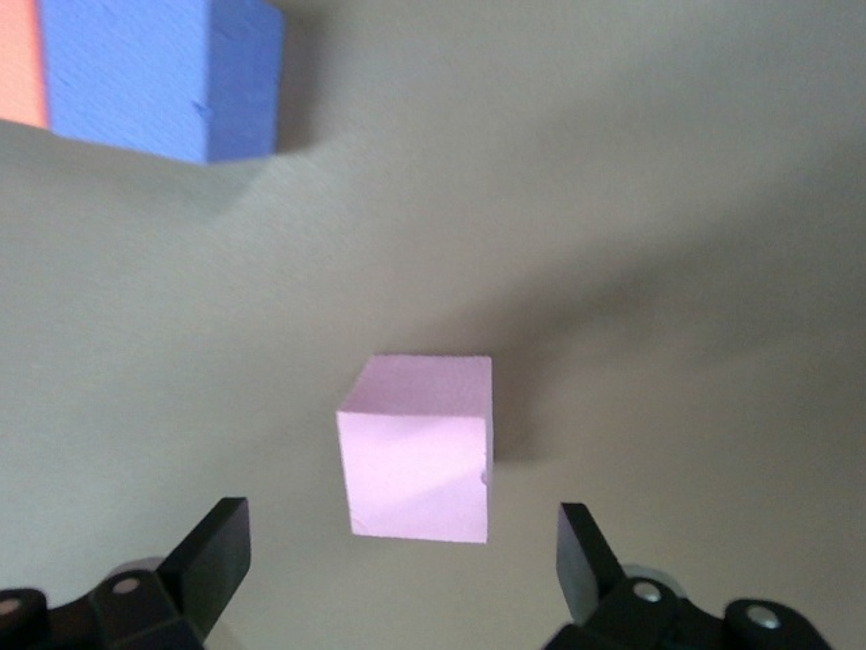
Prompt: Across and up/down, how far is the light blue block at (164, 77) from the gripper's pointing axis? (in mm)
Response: left: 81 millimeters; up: 146 millimeters

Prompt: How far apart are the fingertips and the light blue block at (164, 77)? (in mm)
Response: 168 millimeters

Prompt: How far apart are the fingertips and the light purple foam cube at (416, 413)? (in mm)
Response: 53 millimeters

